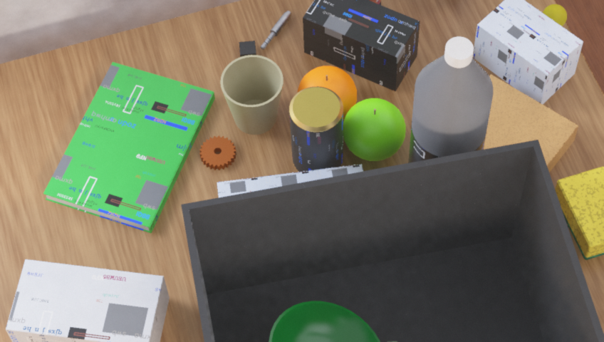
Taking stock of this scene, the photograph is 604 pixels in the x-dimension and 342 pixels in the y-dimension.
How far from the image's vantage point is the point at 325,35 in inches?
68.34

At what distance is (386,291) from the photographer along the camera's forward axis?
1.61 metres

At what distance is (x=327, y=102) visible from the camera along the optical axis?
5.281 ft

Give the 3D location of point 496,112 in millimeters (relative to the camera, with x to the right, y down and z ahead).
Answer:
(249, -75, 1696)

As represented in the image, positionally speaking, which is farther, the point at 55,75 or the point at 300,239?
the point at 55,75

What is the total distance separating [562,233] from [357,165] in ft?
1.12

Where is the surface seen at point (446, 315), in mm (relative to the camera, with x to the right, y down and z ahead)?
(175, 175, 1592)

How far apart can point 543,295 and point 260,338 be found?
0.34 meters

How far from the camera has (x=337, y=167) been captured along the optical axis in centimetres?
168.8

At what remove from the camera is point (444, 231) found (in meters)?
1.59

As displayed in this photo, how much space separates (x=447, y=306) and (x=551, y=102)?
0.33m

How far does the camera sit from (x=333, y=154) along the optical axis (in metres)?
1.65

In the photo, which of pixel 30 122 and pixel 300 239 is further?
pixel 30 122

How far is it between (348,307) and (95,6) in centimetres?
59.3

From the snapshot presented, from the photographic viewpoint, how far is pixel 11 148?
1732 millimetres

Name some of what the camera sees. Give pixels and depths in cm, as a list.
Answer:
- cup (253,89): 174.0 cm
- ball (556,13): 178.0 cm

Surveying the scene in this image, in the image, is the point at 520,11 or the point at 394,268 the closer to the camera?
the point at 394,268

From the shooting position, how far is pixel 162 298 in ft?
5.16
